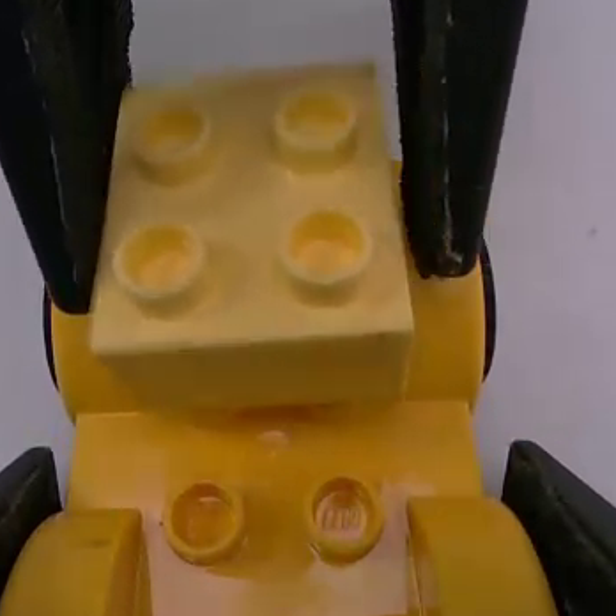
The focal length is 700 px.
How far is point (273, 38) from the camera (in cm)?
16.0
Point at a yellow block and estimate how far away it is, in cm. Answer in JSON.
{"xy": [75, 595], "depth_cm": 6.8}
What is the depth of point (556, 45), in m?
0.156
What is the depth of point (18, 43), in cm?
6.5
